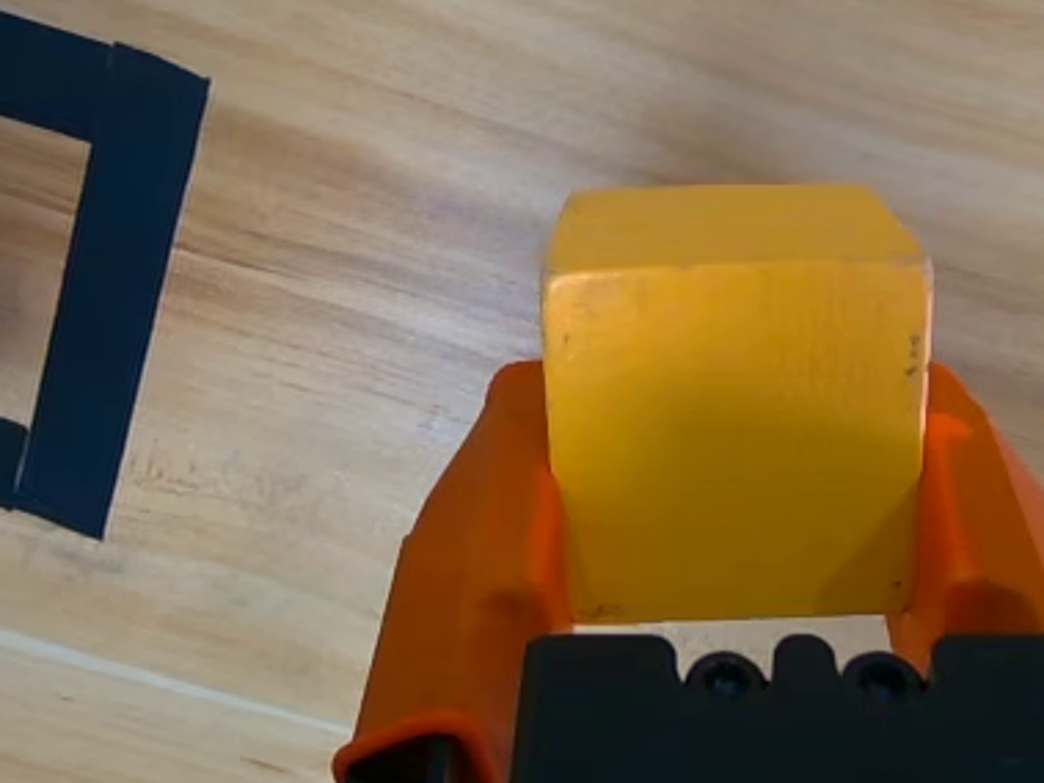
Input: the small matte yellow cube, width
Give it in mm. No need to be exact.
Output: 38 mm.
Input: How far back from the lens is the small matte yellow cube, in mm? No need to be exact.
Output: 107 mm.
